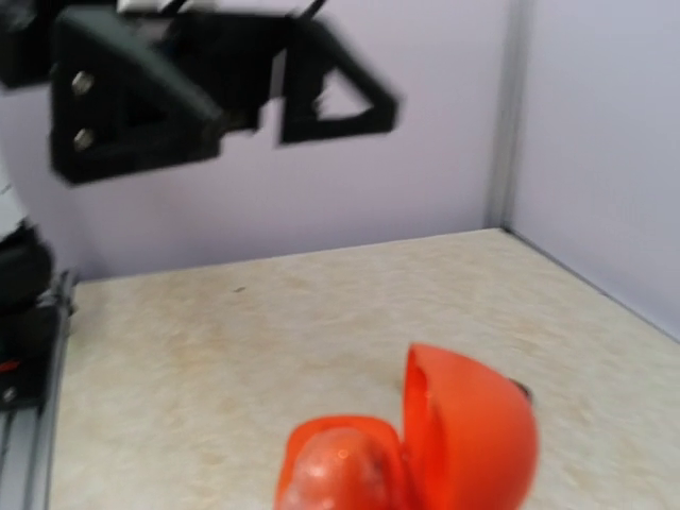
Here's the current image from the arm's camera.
The spot at pixel 134,307 lies at roughly 26.5 in from the camera.
When the spot at pixel 36,275 and the spot at pixel 413,337 are compared by distance to the camera, the closer is the spot at pixel 36,275.
In this image, the depth of the spot at pixel 278,81 is roughly 11.0 in.
The z-distance from the camera to the spot at pixel 157,368 is 22.0 in.
Comparing the spot at pixel 74,398 and the spot at pixel 679,245, the smaller distance from the camera belongs to the spot at pixel 74,398.
From the spot at pixel 157,368 to the spot at pixel 134,307 it is 5.7 in.
Measured in 3D, the distance from the spot at pixel 278,81 to the spot at pixel 679,245 is 23.8 in.
